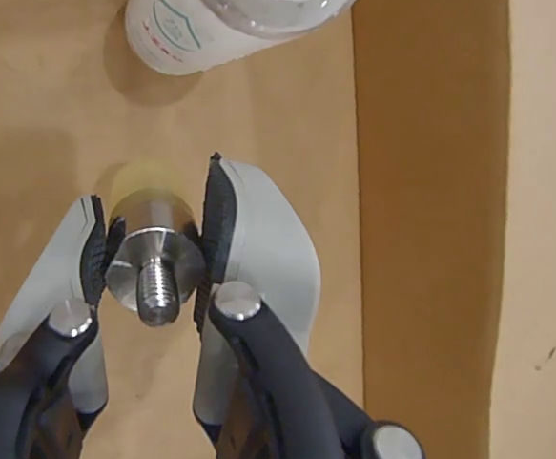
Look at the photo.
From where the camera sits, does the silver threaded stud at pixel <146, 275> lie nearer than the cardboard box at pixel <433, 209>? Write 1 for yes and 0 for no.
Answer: 1
